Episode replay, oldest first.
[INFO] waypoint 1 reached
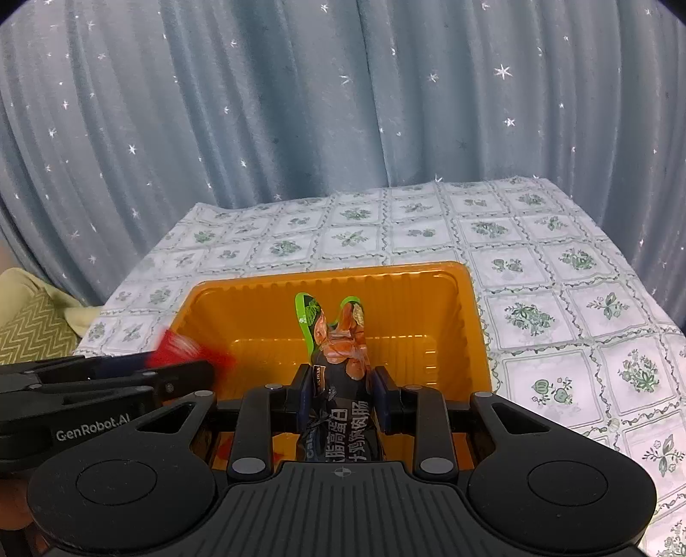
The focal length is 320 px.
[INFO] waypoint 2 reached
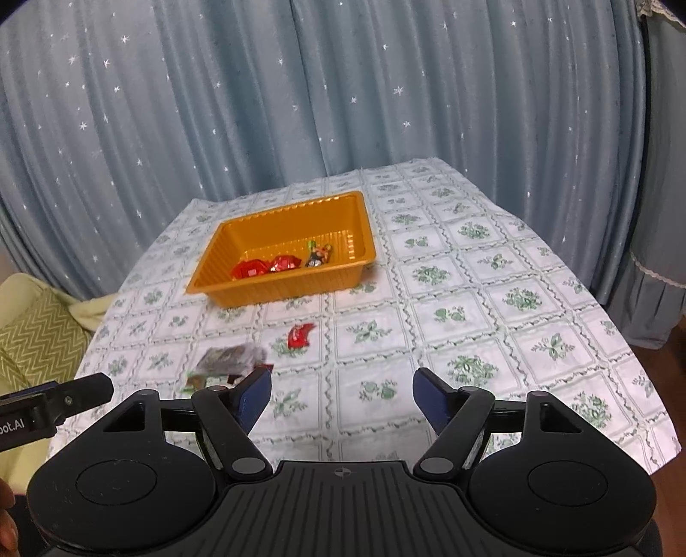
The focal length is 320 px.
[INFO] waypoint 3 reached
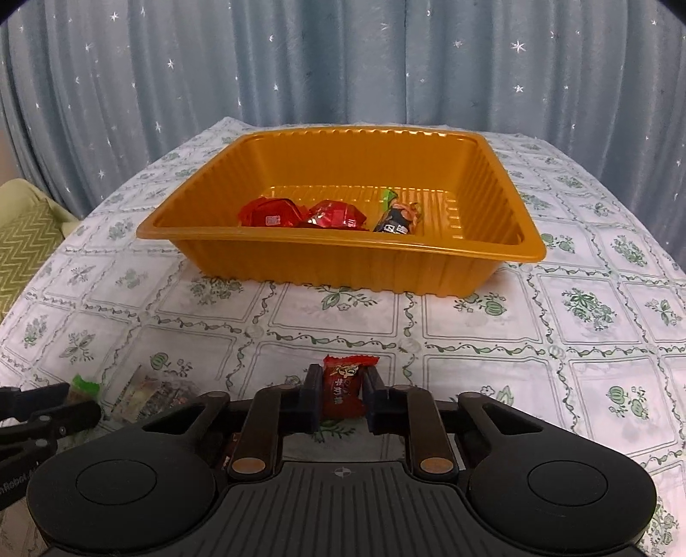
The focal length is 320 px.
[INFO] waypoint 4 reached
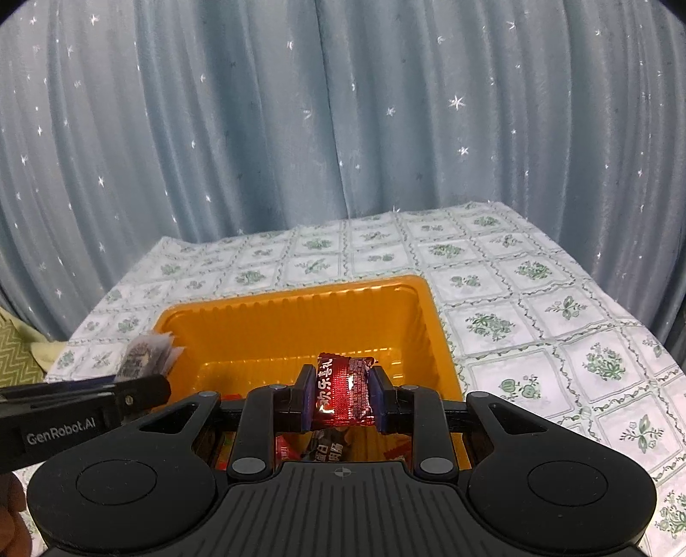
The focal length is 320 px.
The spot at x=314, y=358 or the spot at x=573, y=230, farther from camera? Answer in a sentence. The spot at x=573, y=230 is the more distant one.
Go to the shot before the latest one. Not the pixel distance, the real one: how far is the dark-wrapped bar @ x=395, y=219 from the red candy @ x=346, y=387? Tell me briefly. ~15.8 cm
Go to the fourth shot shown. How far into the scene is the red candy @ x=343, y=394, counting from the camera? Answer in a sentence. It's about 12.5 cm away.
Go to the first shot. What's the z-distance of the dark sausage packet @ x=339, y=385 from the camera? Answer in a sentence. It's roughly 12.6 cm from the lens.
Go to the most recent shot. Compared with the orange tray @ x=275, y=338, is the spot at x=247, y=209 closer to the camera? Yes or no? No
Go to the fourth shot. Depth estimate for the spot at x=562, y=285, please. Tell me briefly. Looks like 33.7 cm.
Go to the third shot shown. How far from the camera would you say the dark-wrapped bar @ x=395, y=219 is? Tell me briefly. 24.6 cm from the camera.
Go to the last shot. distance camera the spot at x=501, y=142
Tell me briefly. 55.7 cm, roughly.
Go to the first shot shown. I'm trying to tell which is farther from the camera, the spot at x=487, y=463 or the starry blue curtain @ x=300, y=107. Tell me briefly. The starry blue curtain @ x=300, y=107.
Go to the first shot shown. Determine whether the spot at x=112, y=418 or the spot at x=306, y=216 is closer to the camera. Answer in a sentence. The spot at x=112, y=418 is nearer the lens.
